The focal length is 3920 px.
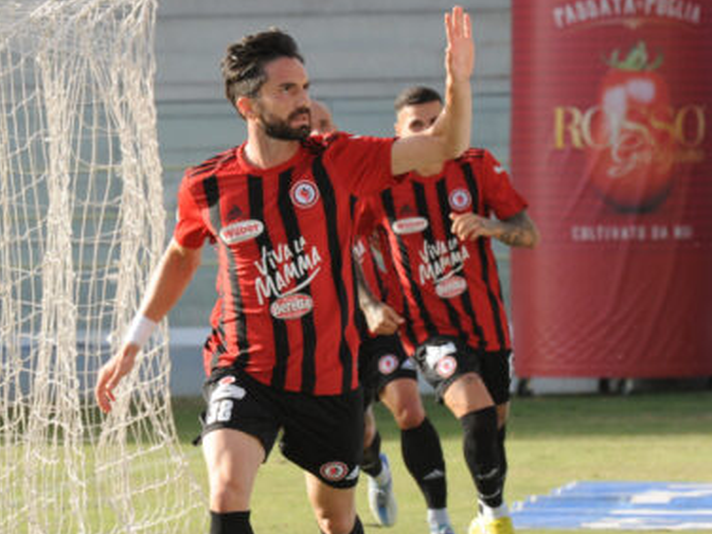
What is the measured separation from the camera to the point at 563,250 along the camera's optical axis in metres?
37.3

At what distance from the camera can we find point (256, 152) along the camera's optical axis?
11.7m

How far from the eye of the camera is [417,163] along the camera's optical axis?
1149 centimetres

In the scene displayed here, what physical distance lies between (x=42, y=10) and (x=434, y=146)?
16.6 ft

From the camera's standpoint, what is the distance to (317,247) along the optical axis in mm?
11636

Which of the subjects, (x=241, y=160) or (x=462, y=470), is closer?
(x=241, y=160)

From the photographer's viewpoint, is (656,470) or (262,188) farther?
(656,470)

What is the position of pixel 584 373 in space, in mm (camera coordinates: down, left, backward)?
(1019, -2172, -37399)

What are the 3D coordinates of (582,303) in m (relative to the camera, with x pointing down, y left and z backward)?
(0.35, -2.14, -37.16)

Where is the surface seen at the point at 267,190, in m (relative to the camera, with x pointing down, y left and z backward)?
(-0.23, 0.26, -11.63)

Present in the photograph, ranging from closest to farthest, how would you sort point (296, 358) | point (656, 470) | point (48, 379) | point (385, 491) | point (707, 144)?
point (296, 358) → point (48, 379) → point (385, 491) → point (656, 470) → point (707, 144)

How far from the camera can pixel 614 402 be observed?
37308 mm

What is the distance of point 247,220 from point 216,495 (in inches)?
33.5

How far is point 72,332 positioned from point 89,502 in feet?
10.6

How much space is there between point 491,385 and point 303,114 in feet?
19.9

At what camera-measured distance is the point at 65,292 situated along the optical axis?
16116 millimetres

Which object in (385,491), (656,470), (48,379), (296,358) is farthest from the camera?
(656,470)

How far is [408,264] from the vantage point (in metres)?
17.2

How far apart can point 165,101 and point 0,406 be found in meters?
29.6

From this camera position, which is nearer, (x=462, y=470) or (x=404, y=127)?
(x=404, y=127)

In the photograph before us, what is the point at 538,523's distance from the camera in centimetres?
2117

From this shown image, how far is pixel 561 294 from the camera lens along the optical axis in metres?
37.3

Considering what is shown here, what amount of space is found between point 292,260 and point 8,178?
12.0 feet
